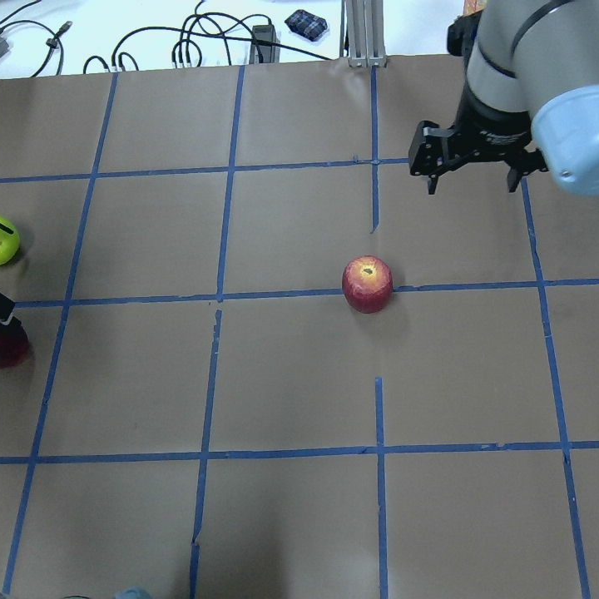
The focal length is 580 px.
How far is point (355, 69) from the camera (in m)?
1.054
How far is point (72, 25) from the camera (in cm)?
128.0
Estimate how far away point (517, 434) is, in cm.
78.2
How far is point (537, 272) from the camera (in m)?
0.880
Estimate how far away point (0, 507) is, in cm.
77.9
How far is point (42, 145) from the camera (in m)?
1.039
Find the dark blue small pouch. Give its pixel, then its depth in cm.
(308, 26), 120.3 cm
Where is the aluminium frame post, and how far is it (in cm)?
(362, 39), 100.7 cm
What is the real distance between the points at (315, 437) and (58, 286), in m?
0.478
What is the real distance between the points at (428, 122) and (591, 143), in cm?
25.2
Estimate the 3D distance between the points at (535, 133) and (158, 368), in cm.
66.4
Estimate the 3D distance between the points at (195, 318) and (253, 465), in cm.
24.1
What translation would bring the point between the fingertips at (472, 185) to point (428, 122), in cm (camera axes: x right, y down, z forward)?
-6.1, -4.3, -9.5
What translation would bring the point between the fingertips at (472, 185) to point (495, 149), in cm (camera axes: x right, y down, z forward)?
-0.2, -0.8, -12.8
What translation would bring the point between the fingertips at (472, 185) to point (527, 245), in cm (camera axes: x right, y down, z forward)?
12.9, 4.6, 23.8
